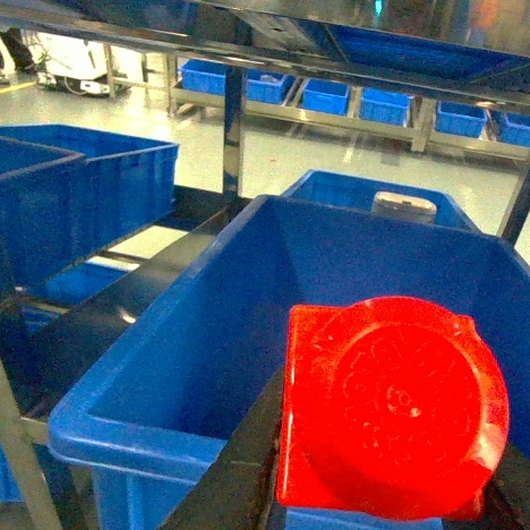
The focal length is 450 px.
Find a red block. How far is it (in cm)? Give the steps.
Position in the image: (390, 408)
Edges: (284, 399), (508, 416)
Span in the image = sqrt((508 - 284)^2 + (416 - 399)^2) = 225 px
True span ≈ 3.3 cm
Distance from the camera = focal length * true span / span in the image = 450 * 3.3 / 225 = 6.6 cm
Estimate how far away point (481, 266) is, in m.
0.66
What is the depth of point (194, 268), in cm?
38.9
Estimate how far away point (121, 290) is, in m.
0.63
